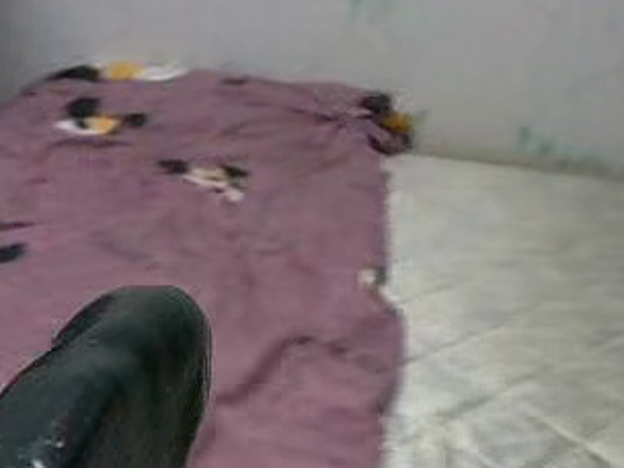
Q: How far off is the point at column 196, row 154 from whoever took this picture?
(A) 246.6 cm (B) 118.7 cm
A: B
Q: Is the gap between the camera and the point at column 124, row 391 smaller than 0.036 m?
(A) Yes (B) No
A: B
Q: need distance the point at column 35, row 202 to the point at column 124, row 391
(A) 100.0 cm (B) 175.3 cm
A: A
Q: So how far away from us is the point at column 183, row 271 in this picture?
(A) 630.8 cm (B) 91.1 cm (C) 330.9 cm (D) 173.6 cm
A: B
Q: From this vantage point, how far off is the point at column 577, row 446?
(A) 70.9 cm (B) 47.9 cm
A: A
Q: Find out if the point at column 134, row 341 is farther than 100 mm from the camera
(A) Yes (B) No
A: B
